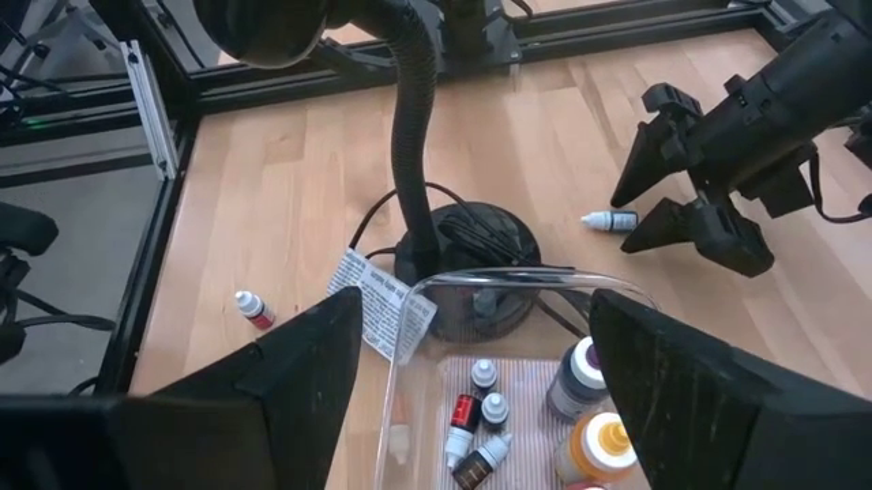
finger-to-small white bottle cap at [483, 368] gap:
0.22 m.
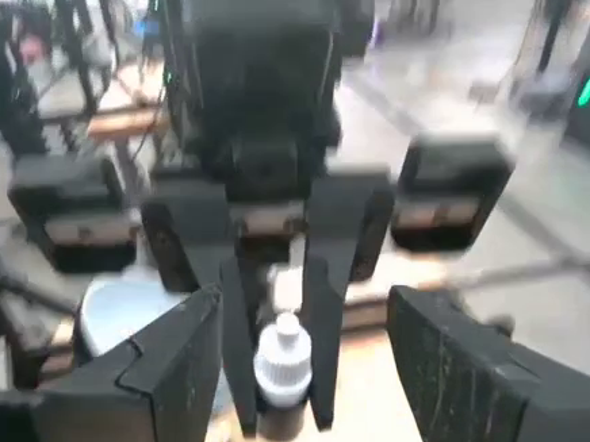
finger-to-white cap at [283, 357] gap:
0.02 m.
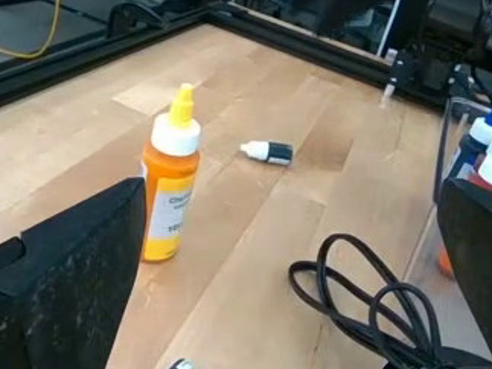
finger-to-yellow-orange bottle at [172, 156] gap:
0.19 m.
